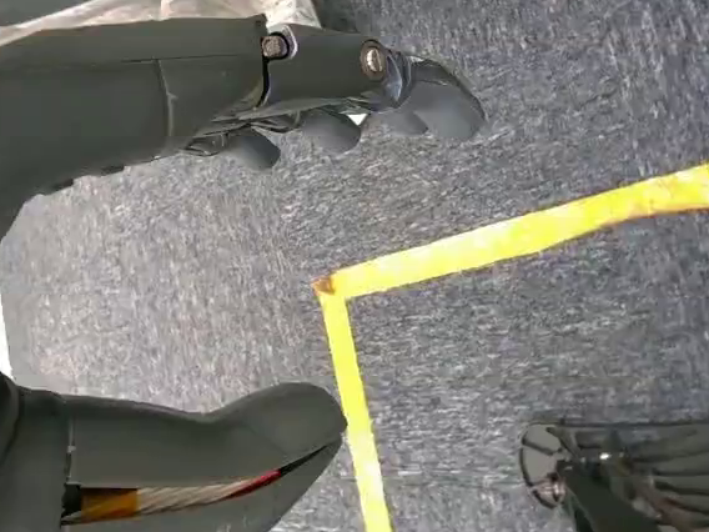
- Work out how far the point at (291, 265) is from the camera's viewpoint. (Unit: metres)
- Approximately 0.816 m
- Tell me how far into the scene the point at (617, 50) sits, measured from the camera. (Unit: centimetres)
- Approximately 55.2 cm
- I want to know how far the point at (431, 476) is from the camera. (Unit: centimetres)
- Approximately 68.9 cm
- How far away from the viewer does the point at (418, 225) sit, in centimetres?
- Approximately 68.9 cm
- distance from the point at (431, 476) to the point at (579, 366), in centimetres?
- Approximately 24.2 cm
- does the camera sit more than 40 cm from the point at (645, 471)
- Yes
